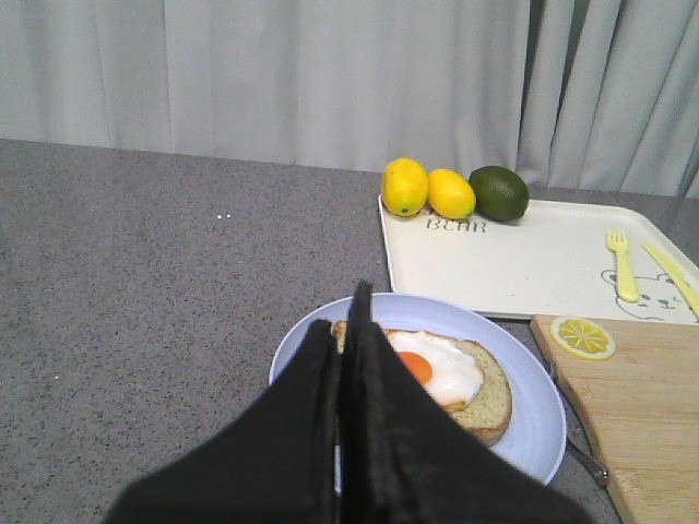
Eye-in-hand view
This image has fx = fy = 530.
What's the length of the vector from the surface at (614,38) to the surface at (230,129), in centimeters?
56.5
distance from camera to the surface at (47,310), in centimeters?
49.3
Let me know the depth of the surface at (534,429). (in centimeters)
41.5
How far would I have to move to get from the surface at (395,491) to the surface at (66,320) in a straight line, in centimeters?
49.6
